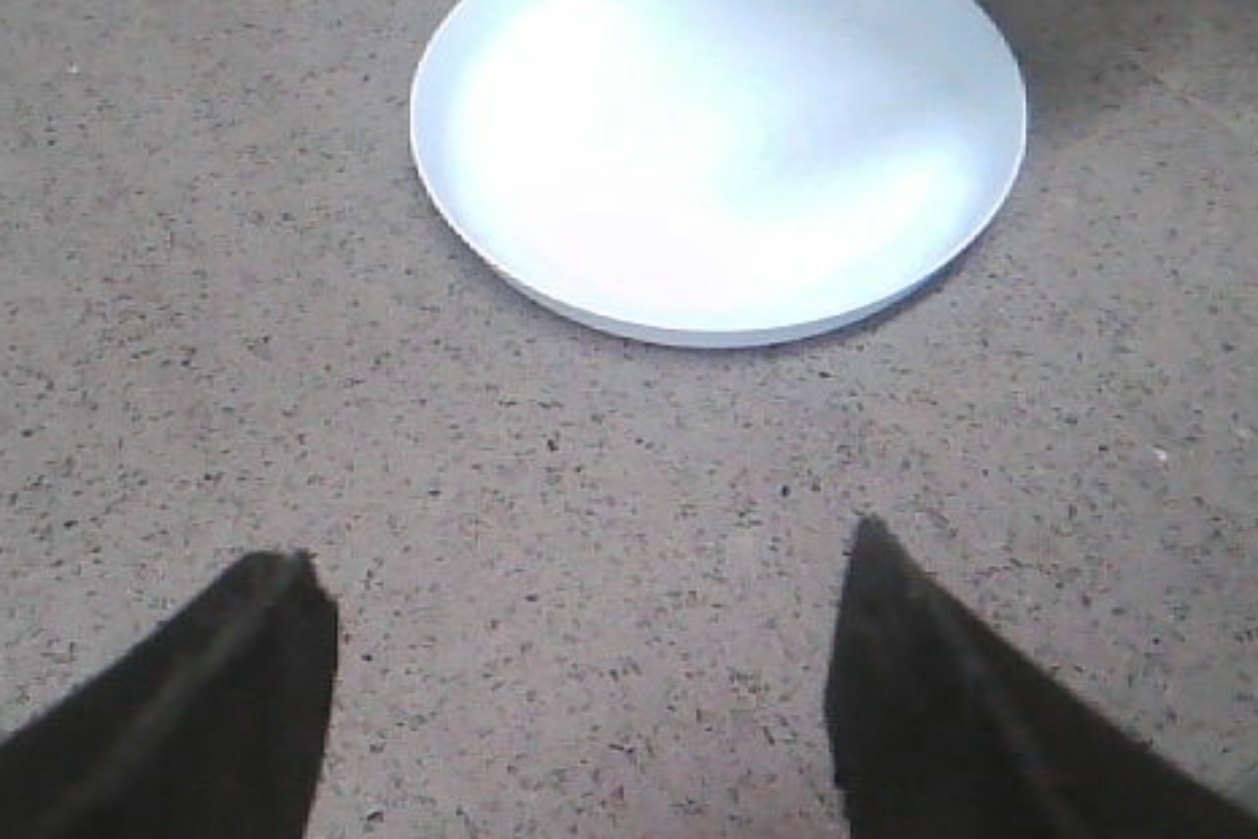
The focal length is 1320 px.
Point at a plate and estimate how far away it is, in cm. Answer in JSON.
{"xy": [716, 125], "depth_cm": 41.6}
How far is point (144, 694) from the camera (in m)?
0.090
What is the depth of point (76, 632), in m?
0.323
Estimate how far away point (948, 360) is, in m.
0.361
